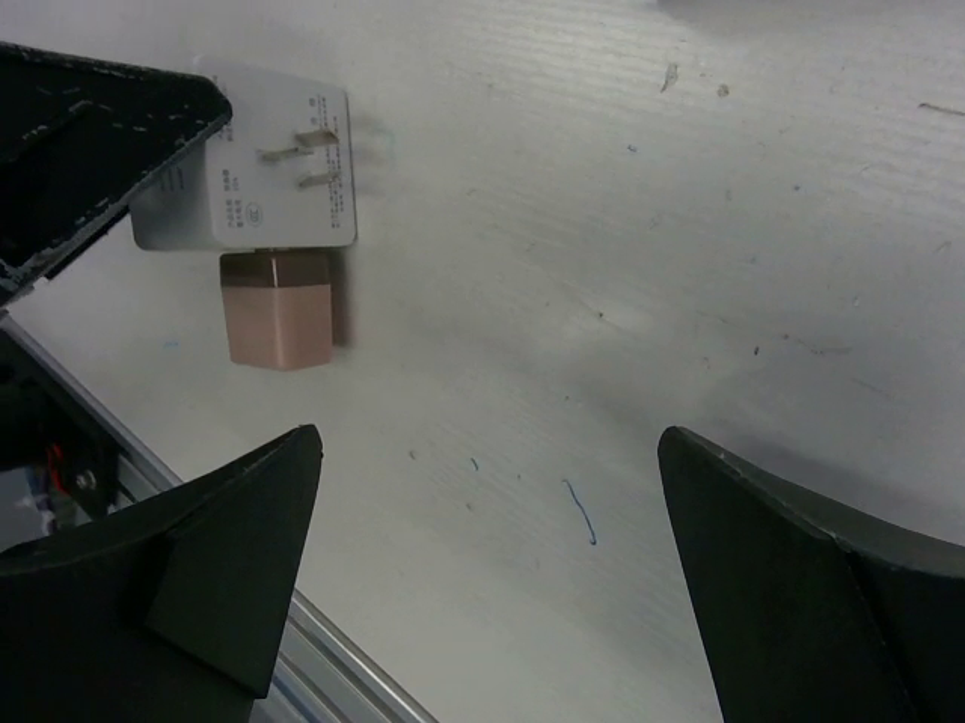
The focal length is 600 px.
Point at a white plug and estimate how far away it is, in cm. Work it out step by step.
Location: (269, 184)
Endpoints: (243, 65), (243, 249)
Span in pixels = 249 − 65 = 184 px
True span ≈ 5.9 cm
Depth = focal length × true span ÷ span in pixels = 600 × 5.9 ÷ 184 = 19.2 cm
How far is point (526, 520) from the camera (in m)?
0.21
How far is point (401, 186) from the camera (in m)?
0.22
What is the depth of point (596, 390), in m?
0.19
